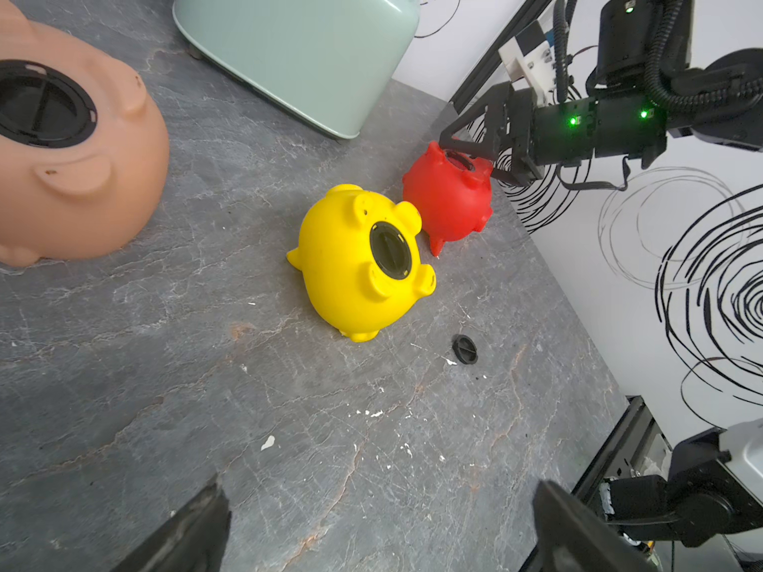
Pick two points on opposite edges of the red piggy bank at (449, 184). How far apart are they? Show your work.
Actual span ≈ 11.3 cm
Endpoints: (429, 146), (474, 231)
Apparent span = √((474 − 429)² + (231 − 146)²) = 96 px
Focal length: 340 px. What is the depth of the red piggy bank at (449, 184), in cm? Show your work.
Distance = focal length × actual span / apparent span = 340 × 11.3 / 96 = 40.0 cm
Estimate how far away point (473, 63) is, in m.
0.762
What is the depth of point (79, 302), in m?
0.213
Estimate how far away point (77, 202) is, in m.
0.162
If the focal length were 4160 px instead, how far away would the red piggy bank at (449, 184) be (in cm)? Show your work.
Distance = focal length × actual span / apparent span = 4160 × 11.3 / 96 = 489.7 cm
